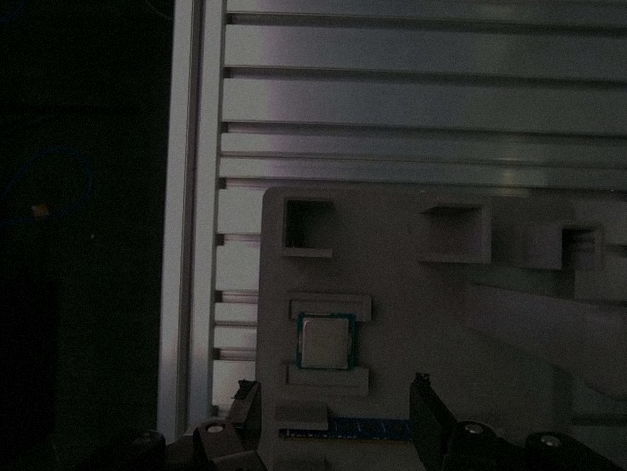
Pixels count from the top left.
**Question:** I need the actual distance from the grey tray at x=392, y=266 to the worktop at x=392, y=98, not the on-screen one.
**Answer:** 12.0 centimetres.

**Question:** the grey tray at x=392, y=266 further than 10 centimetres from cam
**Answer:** Yes.

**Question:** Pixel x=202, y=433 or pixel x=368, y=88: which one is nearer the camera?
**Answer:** Pixel x=202, y=433.

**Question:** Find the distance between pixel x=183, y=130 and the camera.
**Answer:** 27.5 centimetres.

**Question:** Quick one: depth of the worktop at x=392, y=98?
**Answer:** 27.8 centimetres.

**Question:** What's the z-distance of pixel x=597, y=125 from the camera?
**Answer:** 27.8 centimetres.

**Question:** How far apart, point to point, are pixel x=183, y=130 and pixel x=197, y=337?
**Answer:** 14.7 centimetres.

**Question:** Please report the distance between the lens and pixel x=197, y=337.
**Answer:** 27.1 centimetres.

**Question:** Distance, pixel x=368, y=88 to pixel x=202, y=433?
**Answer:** 24.8 centimetres.

